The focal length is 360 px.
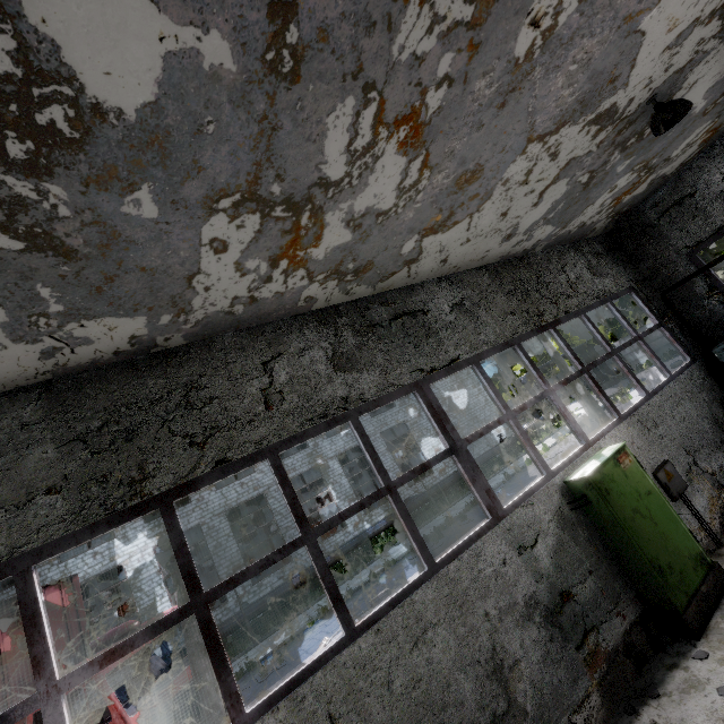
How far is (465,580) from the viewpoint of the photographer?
4.88 metres

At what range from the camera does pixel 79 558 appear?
21453 millimetres

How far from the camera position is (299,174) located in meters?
3.53

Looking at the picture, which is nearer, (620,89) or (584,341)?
(620,89)

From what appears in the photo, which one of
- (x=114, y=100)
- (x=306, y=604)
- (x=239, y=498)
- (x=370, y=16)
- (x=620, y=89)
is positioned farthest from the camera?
(x=239, y=498)

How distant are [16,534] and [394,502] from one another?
13.7 feet

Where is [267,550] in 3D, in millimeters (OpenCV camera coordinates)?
(-10625, 21186, 40719)

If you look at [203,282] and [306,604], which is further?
[306,604]

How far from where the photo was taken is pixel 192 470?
174 inches

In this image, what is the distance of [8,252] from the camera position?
2822mm

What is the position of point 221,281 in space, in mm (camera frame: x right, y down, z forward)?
(-1682, -966, 4324)

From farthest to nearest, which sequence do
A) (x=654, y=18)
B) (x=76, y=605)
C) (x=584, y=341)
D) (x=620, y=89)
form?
(x=584, y=341) → (x=76, y=605) → (x=620, y=89) → (x=654, y=18)

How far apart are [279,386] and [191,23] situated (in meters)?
3.92

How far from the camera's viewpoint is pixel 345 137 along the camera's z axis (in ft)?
11.2

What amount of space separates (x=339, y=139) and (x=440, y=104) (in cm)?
113

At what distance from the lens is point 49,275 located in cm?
316

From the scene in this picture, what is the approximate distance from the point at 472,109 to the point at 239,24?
261 centimetres

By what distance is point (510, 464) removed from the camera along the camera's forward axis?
26.6 metres

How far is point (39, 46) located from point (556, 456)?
24.5 meters

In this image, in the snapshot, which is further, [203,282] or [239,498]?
[239,498]

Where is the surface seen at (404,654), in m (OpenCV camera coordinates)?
(0.50, 3.44, 4.26)

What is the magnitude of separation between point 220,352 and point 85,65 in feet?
11.5

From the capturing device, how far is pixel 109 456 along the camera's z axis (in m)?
4.19
